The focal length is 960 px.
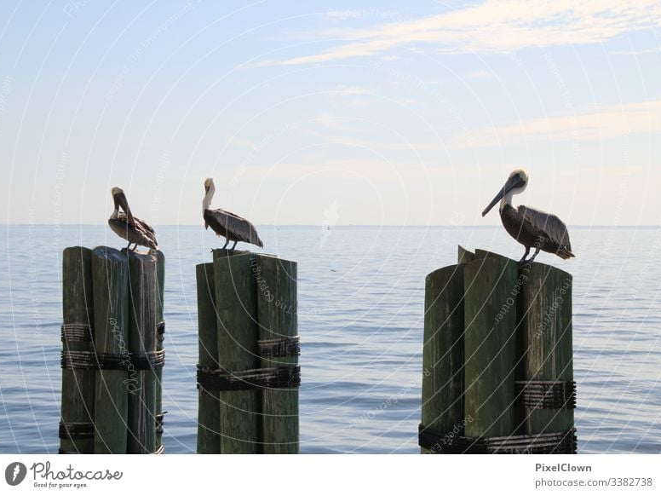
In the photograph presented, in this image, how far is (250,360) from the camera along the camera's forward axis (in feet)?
30.0

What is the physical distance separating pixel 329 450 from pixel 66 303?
6.14m

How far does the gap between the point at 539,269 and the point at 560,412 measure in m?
1.13

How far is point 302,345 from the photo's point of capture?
2381cm

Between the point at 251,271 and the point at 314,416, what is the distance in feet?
28.0

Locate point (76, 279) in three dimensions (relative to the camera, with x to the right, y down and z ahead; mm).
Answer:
(-2663, 326, 10003)

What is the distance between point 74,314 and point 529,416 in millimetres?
5036

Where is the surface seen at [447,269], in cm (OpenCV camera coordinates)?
(92, 17, 749)

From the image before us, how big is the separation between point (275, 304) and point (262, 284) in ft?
0.75

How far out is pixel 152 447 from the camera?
10.5m

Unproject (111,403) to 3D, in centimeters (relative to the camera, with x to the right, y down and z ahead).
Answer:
(-229, 162, 997)

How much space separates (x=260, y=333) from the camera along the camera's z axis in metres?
9.12

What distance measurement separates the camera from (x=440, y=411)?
7.58 meters

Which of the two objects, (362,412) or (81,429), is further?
(362,412)

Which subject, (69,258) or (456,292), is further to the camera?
(69,258)

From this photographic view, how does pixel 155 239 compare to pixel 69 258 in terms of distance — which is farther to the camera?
pixel 155 239

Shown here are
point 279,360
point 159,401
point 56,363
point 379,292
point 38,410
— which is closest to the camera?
point 279,360

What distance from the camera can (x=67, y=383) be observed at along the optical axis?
1004cm

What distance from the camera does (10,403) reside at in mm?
18239

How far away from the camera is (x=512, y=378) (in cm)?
732

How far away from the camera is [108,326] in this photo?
987 centimetres

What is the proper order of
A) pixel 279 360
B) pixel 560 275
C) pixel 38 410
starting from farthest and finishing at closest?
pixel 38 410
pixel 279 360
pixel 560 275

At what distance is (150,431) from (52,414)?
7.61 metres
